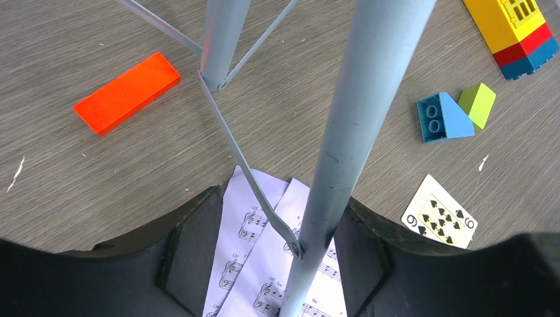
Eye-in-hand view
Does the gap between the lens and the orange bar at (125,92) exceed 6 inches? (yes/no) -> Yes
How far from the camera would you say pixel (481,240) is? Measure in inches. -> 12.6 inches
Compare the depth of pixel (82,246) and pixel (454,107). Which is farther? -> Pixel (454,107)
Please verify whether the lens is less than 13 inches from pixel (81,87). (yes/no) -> Yes
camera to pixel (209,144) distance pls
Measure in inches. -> 9.5 inches
